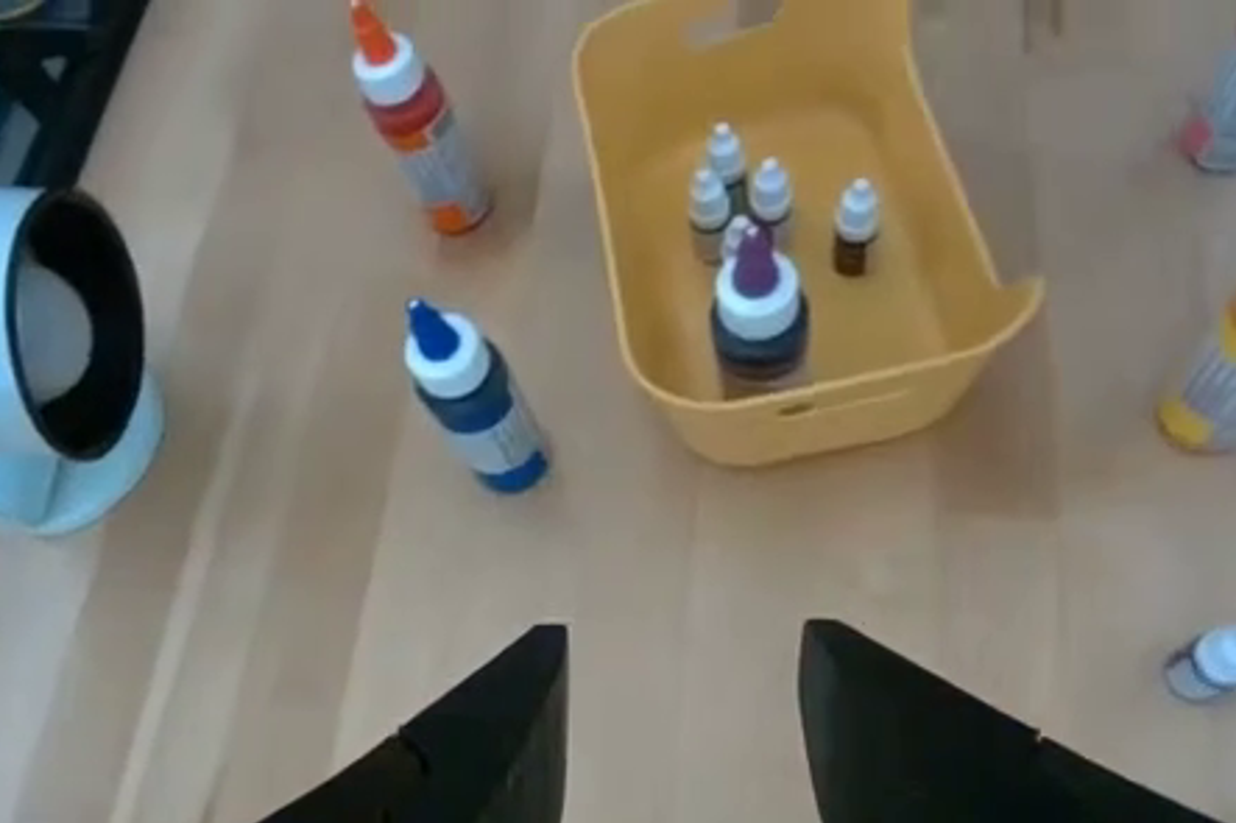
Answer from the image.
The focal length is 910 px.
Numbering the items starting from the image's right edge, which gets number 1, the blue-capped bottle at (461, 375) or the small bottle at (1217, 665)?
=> the small bottle
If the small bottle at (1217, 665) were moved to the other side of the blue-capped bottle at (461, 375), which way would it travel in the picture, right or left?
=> left
